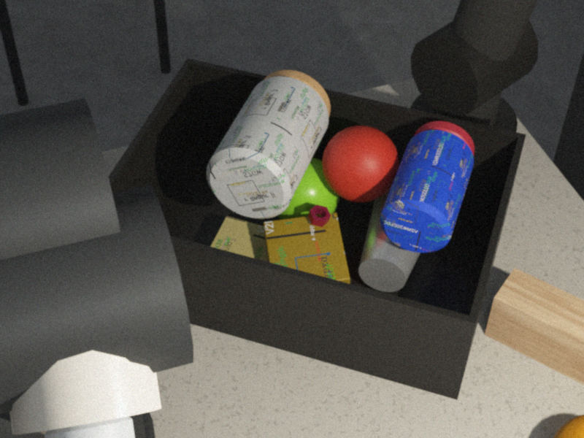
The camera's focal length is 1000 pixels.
The spot at pixel 469,185 appears at a camera distance of 1.107 meters.
Comparing the spot at pixel 133,112 with the spot at pixel 33,427, the object at greater depth is the spot at pixel 133,112.
Behind the box near 307,247, at a greater camera distance, sits the spot at pixel 393,100, by 0.247 meters.
The camera's distance to the nut near 321,212 comes out to 1.032 meters.
From where the picture was taken, the jar near 428,187 is about 0.957 meters away.
The camera sees the spot at pixel 437,244 at a depth of 0.968 meters.
Measured from the camera, the closer of the spot at pixel 438,302 and the spot at pixel 39,73 is the spot at pixel 438,302.
